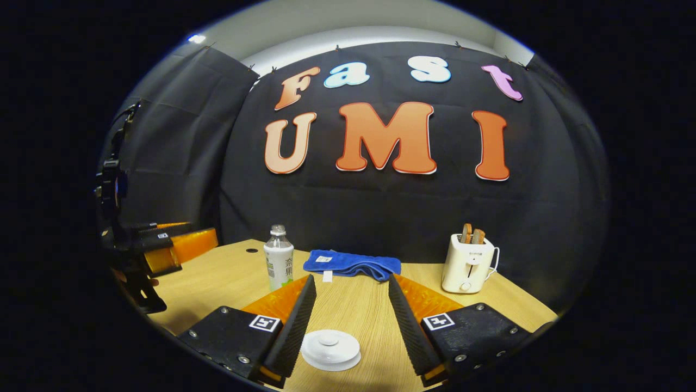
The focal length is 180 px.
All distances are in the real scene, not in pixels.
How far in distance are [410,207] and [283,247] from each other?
408 millimetres

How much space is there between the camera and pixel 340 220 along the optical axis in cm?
61.4

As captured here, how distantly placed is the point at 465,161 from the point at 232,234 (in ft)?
3.757

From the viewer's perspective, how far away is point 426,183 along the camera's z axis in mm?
507

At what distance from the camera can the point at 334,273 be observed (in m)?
0.499

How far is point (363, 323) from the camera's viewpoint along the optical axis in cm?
25.7

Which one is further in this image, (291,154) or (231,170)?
(231,170)

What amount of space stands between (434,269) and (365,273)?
0.790 feet

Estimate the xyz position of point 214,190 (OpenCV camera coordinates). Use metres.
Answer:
(-0.760, -0.059, 0.755)

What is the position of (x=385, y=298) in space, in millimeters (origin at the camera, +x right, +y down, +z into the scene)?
(89, 276, 358)

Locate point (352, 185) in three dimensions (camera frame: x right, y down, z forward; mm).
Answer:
(7, -57, 589)

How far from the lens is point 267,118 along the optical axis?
0.733 meters

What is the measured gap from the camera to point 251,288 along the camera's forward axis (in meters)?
0.346

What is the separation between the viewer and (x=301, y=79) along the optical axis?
0.679 m

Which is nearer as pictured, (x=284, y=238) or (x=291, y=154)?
(x=284, y=238)

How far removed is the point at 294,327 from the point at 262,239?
2.555 feet

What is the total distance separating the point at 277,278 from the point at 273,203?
1.594 ft

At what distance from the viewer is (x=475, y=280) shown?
29.0 cm

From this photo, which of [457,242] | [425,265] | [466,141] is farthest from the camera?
[425,265]

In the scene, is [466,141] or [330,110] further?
[330,110]

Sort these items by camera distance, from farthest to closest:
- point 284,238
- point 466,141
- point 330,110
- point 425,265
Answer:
point 330,110 → point 425,265 → point 466,141 → point 284,238

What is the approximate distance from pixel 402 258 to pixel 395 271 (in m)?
0.122

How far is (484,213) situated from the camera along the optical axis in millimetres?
442
